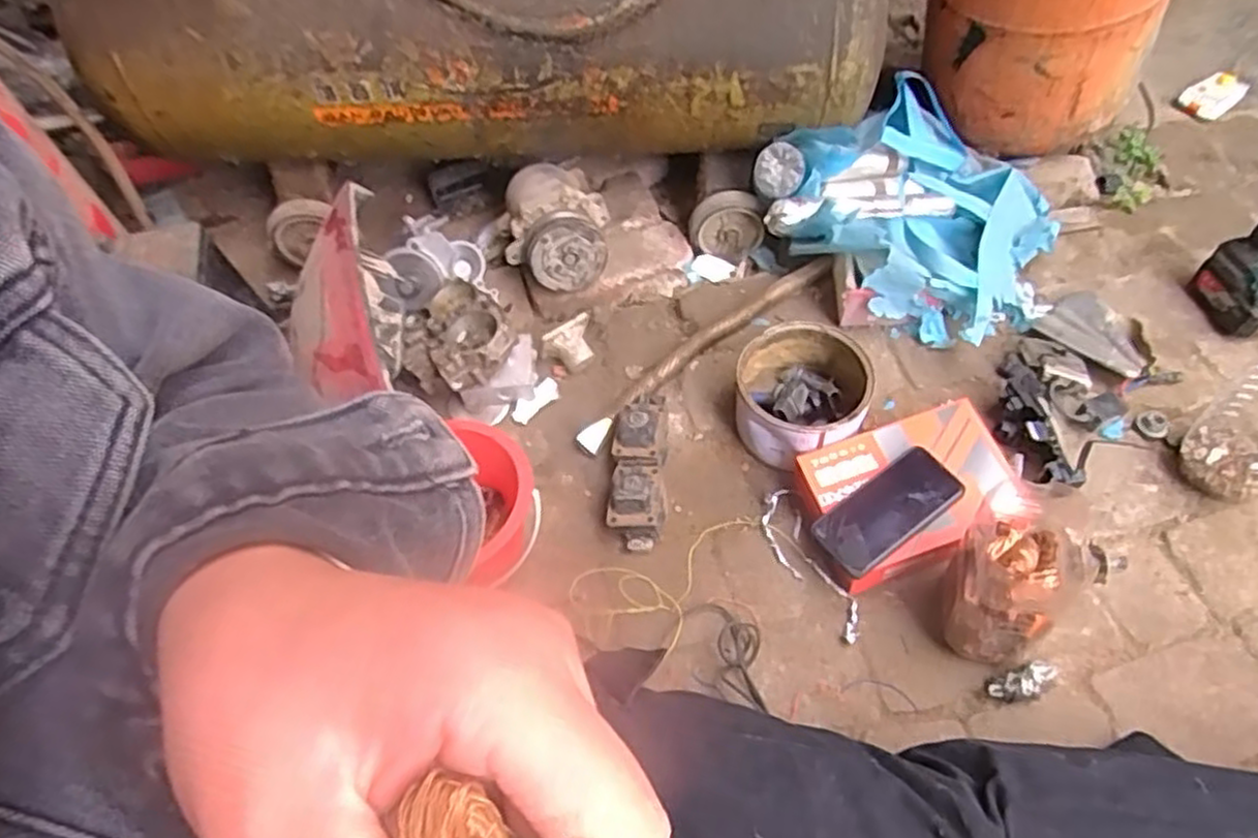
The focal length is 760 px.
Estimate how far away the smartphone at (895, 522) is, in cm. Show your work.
Opposite edges: (824, 560), (945, 467)
Real span across the line of sight ≈ 15.7 cm
Span in pixels = √((945 − 824)² + (560 − 467)²) = 153 px
Depth = focal length × real span ÷ span in pixels = 760 × 15.7 ÷ 153 = 78.0 cm
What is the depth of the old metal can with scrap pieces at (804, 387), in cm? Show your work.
Opposite edges: (787, 323), (787, 471)
Real span across the line of sight ≈ 17.3 cm
Span in pixels = 471 − 323 = 148 px
Depth = focal length × real span ÷ span in pixels = 760 × 17.3 ÷ 148 = 88.8 cm
